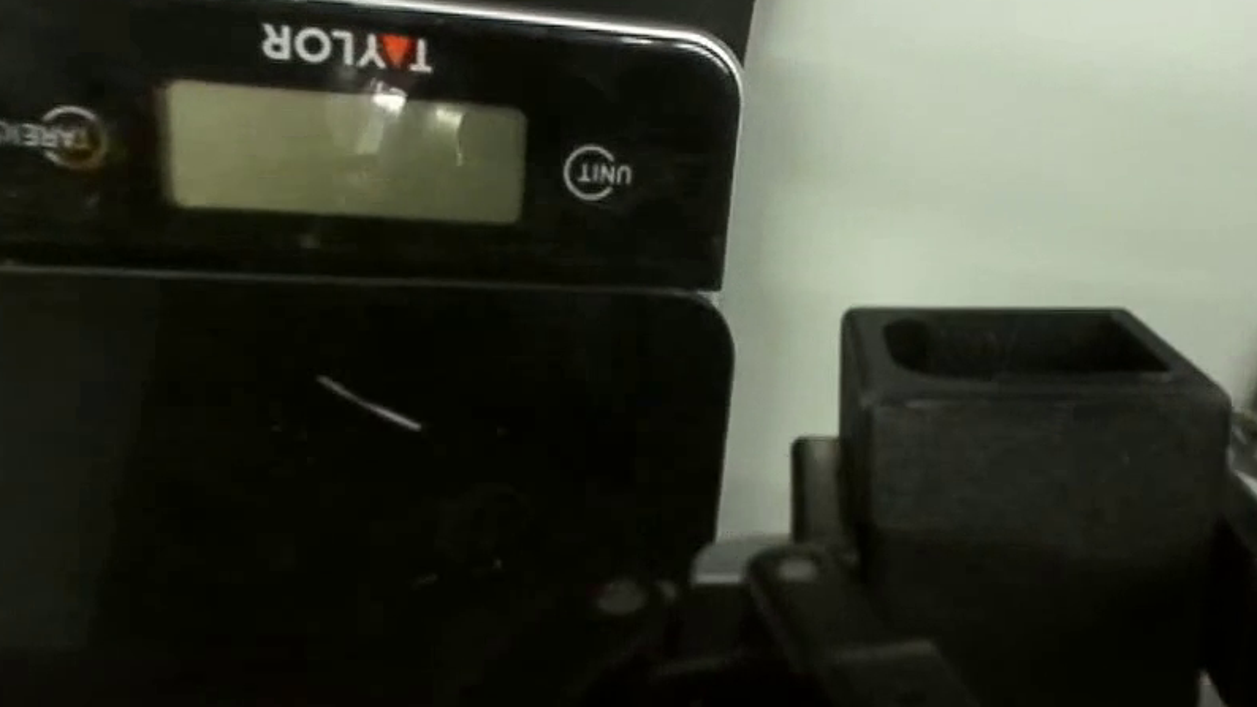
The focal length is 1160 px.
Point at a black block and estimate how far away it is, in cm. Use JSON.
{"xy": [1031, 427], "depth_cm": 13.4}
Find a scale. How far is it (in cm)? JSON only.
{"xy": [292, 345], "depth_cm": 21.0}
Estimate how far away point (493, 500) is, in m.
0.224
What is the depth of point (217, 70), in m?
0.203
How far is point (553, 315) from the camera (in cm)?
21.9
